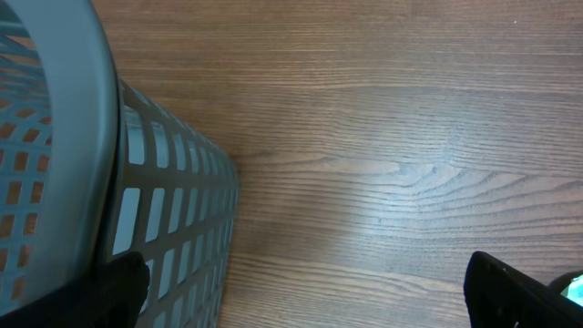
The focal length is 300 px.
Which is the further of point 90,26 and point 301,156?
point 301,156

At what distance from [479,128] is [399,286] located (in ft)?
0.64

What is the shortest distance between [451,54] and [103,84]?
0.36m

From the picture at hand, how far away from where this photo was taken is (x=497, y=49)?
327 millimetres

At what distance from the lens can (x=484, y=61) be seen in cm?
32.8

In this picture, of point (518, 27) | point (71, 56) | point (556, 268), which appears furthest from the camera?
point (518, 27)

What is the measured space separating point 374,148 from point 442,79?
10.8 centimetres

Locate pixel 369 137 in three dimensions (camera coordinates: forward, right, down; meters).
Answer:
(0.342, 0.089, -0.032)

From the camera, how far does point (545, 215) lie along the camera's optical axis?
30.9 centimetres

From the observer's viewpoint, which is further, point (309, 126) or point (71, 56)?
point (309, 126)

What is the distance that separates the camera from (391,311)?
0.33 metres

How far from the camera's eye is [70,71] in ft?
0.26

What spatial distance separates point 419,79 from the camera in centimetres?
33.7

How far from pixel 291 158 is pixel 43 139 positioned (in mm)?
288

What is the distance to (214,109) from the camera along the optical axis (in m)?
0.37

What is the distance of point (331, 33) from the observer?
35.6 cm

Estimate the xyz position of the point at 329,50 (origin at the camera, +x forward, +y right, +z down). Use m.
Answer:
(0.355, 0.044, -0.137)

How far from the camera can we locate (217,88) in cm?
37.3

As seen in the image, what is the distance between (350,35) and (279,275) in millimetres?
297

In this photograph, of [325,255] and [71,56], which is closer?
[71,56]

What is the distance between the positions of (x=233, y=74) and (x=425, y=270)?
32.2cm

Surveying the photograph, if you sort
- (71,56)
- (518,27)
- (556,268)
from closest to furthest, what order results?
(71,56) → (556,268) → (518,27)

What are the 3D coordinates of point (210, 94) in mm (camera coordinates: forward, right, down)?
(374, -103, -89)
